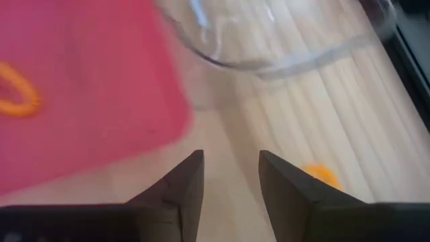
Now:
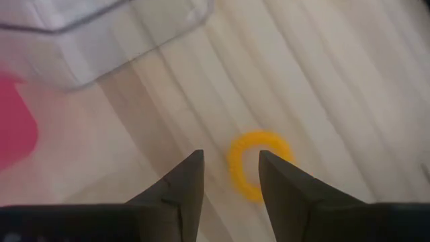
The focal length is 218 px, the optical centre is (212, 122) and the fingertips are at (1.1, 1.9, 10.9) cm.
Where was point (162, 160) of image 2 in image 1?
[250, 172]
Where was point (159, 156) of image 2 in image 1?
[249, 168]
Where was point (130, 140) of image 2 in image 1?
[231, 153]
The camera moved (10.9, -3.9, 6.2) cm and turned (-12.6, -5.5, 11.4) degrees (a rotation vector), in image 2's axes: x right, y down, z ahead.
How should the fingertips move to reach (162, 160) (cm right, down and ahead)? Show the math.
Match in image 1: (250, 172)
Lens distortion: small
With the camera's turn undone = (250, 172) rotated by (12.6, 5.5, -11.4) degrees = (275, 114)
Shift in x = 275 - 162 = 113 px
Pixels from centre = 275 - 212 = 63 px
Depth = (focal length * move right - pixels from centre * move ahead) / shift = (218 * 10.9 - 63 * 6.2) / 113 = (2376.2 - 390.6) / 113 = 1985.6 / 113 = 17.6 cm
Right of the camera = (x - centre x) * depth / focal length = (162 - 212) * 17.6 / 218 = -4.0 cm
Down from the camera = (y - centre y) * depth / focal length = (160 - 122) * 17.6 / 218 = 3.1 cm
From the fingertips = (right, down, depth) - fingertips = (-4.0, 3.1, 17.6) - (1.1, 1.9, 10.9) = (-5.1, 1.2, 6.7) cm
Would closing now pinch that exact spot? no
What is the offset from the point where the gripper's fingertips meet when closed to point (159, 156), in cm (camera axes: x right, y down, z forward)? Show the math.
Match in image 1: (249, 168)
Lens distortion: small
With the camera's turn undone = (249, 168) rotated by (12.6, 5.5, -11.4) degrees = (274, 110)
Shift in x = 274 - 159 = 115 px
Pixels from centre = 274 - 212 = 62 px
Depth = (focal length * move right - pixels from centre * move ahead) / shift = (218 * 10.9 - 62 * 6.2) / 115 = (2376.2 - 384.4) / 115 = 1991.8 / 115 = 17.3 cm
Right of the camera = (x - centre x) * depth / focal length = (159 - 212) * 17.3 / 218 = -4.2 cm
Down from the camera = (y - centre y) * depth / focal length = (156 - 122) * 17.3 / 218 = 2.7 cm
From the fingertips = (right, down, depth) - fingertips = (-4.2, 2.7, 17.3) - (1.1, 1.9, 10.9) = (-5.3, 0.8, 6.4) cm
Would closing now pinch that exact spot? no
